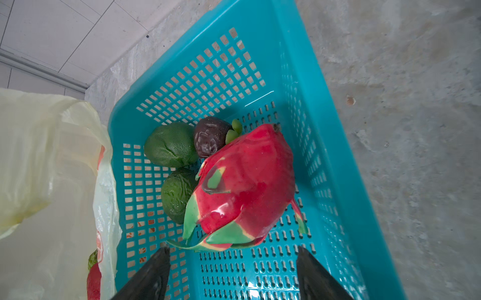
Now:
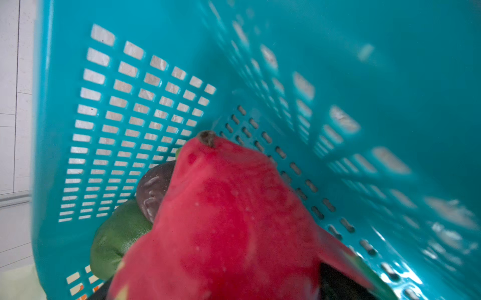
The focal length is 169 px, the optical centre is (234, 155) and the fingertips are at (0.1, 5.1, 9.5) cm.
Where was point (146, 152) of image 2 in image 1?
[201, 101]
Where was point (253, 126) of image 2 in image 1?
[274, 117]
